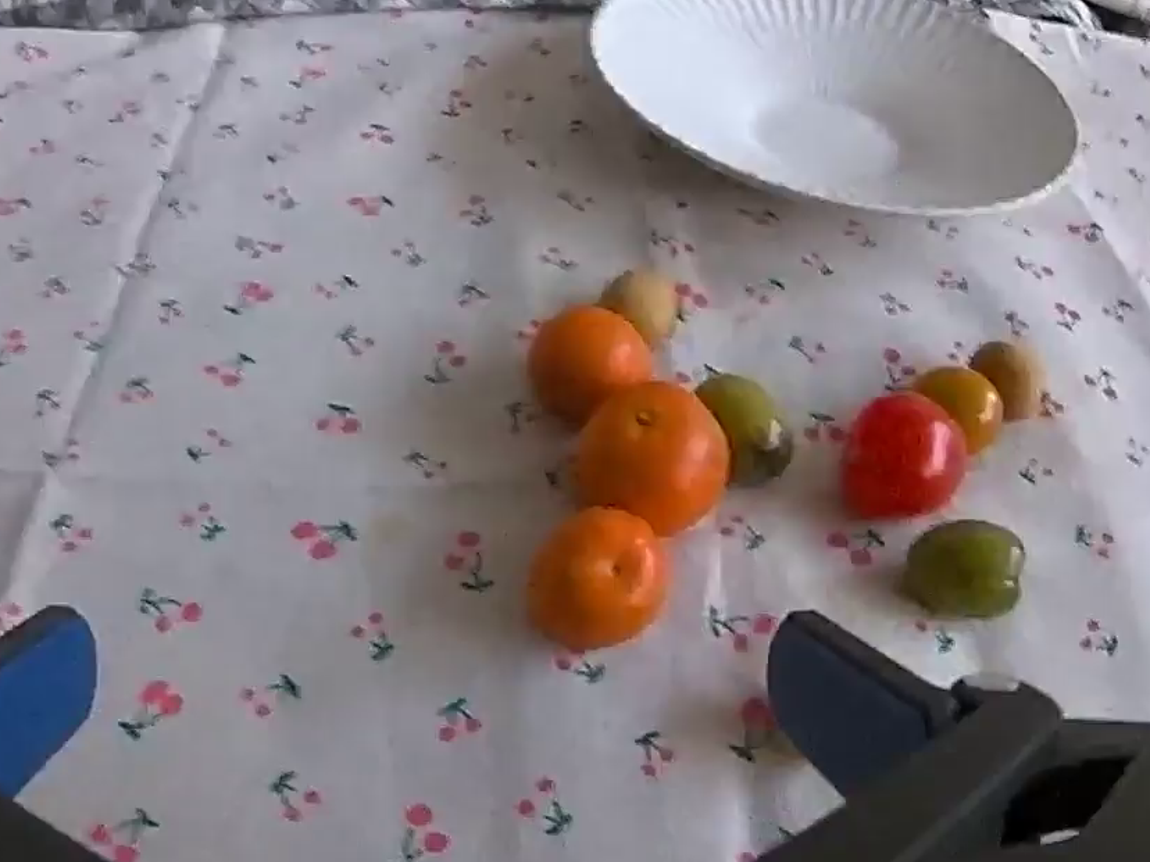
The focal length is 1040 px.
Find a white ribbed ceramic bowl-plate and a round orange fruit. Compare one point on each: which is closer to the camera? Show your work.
White ribbed ceramic bowl-plate: pixel (820, 83), depth ≈ 45.2 cm
Round orange fruit: pixel (650, 447), depth ≈ 26.8 cm
Comparison: 26.8 < 45.2
Closer to the camera: round orange fruit
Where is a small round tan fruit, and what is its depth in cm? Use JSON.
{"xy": [642, 297], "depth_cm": 32.8}
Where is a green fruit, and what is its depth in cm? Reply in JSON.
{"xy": [967, 567], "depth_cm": 25.0}
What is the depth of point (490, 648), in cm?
26.4
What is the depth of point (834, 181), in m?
0.403
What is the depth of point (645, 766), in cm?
23.7
